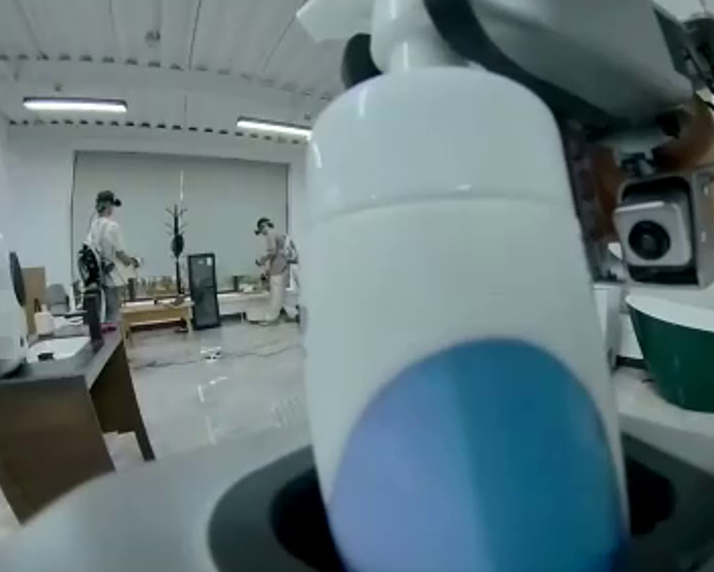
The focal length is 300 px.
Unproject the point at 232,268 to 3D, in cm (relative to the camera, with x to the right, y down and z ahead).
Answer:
(-201.4, -25.6, 516.4)

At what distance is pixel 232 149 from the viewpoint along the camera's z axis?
4.814 m

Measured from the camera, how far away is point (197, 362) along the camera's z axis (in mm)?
3232

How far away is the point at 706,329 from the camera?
1011mm

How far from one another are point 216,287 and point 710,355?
5455 millimetres

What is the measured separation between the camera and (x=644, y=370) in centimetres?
170.6

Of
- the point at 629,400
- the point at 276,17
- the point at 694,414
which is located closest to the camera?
the point at 694,414

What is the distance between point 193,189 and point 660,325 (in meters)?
5.777

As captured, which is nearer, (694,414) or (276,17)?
(694,414)

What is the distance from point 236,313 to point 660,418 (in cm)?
530.7

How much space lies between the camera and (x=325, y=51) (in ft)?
8.265

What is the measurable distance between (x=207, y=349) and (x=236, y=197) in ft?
8.303

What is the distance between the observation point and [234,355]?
337.9 centimetres

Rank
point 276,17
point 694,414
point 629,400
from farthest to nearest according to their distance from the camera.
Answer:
point 276,17 > point 629,400 > point 694,414

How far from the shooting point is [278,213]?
5.423 meters

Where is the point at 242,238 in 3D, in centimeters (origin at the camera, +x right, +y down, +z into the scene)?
(-187.6, -74.1, 518.1)

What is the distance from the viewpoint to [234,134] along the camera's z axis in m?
4.796

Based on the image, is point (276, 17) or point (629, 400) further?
point (276, 17)

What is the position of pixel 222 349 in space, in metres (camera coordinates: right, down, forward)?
(-1.531, 0.708, 3.589)

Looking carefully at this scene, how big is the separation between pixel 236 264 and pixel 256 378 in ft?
9.455

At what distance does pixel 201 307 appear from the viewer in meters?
4.590

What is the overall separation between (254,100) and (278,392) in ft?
9.573
